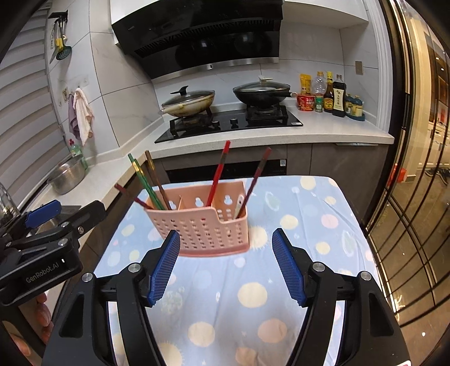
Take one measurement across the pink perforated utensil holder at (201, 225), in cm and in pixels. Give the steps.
True size ≈ 17.9 cm
Opposite edges: (154, 225), (247, 216)
Size in pixels = √((247 − 154)² + (225 − 216)²) = 93 px
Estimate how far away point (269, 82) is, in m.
0.806
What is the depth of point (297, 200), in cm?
45.0
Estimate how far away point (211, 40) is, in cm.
75.5
